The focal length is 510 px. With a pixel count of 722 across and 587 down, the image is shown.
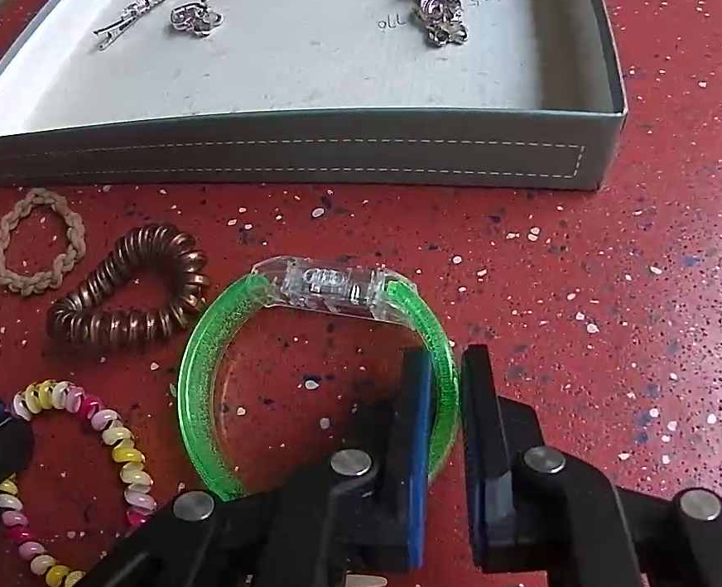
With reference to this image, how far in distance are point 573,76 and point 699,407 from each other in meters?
0.127

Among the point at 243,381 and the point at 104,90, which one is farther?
the point at 104,90

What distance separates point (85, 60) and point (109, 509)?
23.5cm

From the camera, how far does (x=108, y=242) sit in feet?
0.591

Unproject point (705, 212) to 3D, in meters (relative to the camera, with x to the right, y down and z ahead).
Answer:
(0.115, -0.025, 0.142)

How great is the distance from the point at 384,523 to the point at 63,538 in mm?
131

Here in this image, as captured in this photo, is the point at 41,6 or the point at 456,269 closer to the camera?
the point at 456,269

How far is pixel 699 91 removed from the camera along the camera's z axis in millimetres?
164

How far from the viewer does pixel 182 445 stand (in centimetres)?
14.3

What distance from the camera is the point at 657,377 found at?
12.5 cm

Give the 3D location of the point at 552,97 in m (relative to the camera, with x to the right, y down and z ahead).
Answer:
(0.069, -0.072, 0.168)

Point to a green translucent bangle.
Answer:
[207,358]

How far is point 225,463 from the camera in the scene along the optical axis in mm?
137

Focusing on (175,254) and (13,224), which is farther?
(13,224)

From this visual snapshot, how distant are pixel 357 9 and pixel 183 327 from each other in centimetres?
15.9

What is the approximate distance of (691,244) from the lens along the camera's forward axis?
0.455 feet

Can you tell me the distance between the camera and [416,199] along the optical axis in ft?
0.537

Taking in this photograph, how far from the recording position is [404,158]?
6.00 inches
